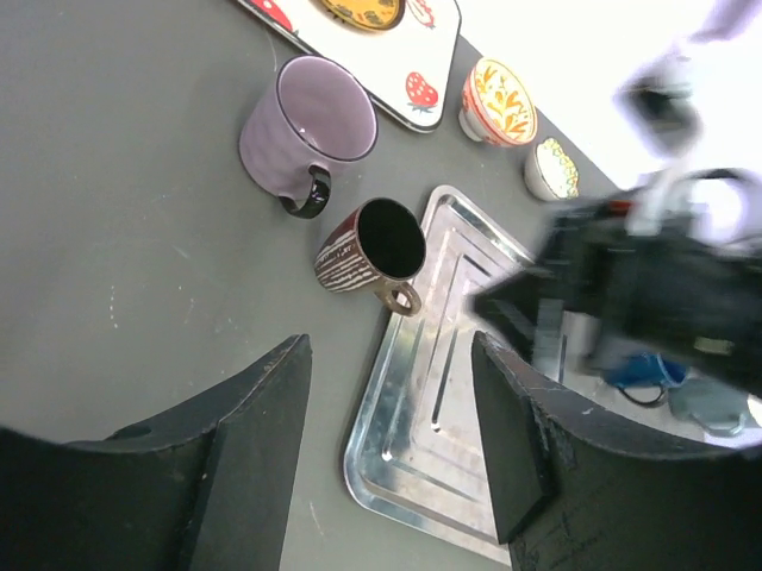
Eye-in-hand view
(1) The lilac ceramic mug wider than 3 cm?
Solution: Yes
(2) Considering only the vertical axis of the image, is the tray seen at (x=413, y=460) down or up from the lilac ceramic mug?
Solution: Down
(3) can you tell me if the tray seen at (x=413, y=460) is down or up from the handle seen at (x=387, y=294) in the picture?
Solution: Down
